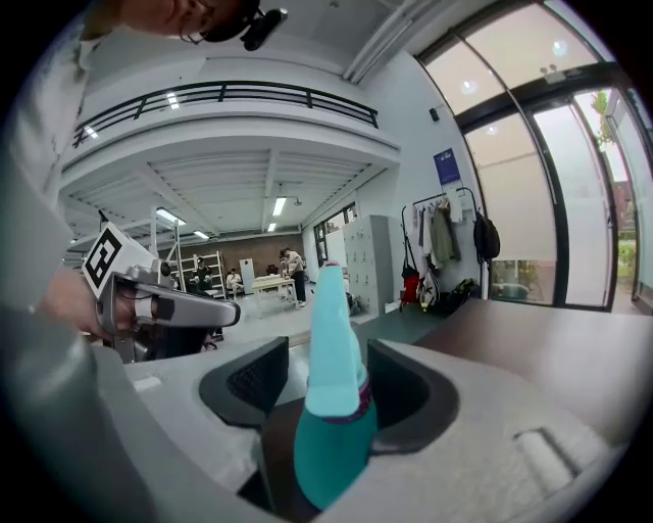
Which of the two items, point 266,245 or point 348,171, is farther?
point 266,245

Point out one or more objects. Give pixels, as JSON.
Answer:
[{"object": "teal plastic spray bottle", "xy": [329, 336]}]

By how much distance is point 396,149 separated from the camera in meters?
2.090

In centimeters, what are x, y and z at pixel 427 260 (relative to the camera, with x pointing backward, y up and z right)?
(-180.7, 3.5, 127.3)

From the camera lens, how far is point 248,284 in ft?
17.255

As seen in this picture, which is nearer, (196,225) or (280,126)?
(280,126)

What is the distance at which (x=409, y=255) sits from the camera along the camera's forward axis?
2143 millimetres

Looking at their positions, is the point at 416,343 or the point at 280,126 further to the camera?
the point at 280,126

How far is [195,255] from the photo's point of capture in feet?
14.351

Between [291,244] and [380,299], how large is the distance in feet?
14.207

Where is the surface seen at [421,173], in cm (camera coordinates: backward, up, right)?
(-184.0, 130.1, 134.0)

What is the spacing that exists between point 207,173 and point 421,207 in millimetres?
3244

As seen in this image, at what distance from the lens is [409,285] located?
6.485 feet

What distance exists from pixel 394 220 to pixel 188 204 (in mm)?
4236

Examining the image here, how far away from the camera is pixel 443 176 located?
158.0 centimetres

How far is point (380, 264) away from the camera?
8.375 feet

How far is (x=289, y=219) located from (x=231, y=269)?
2786 millimetres

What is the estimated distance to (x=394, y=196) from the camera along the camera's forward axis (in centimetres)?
238.6
